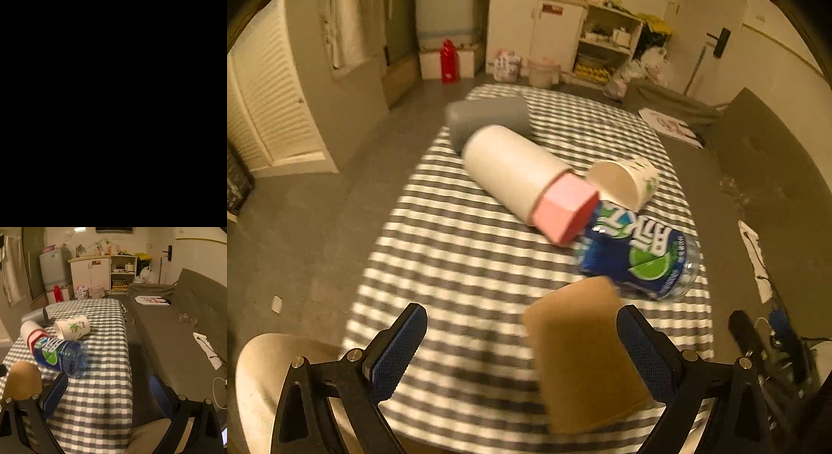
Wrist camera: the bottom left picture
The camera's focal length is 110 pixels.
Does the point at (138, 312) lie farther from the camera than the pale blue appliance at pixel (53, 268)? Answer: nope
Which sits further from the lens, the point at (154, 282) or the blue bottle at pixel (60, 356)? Answer: point at (154, 282)
Next: the point at (76, 373) or the red bottle at pixel (56, 294), which is closer to the camera? Answer: point at (76, 373)
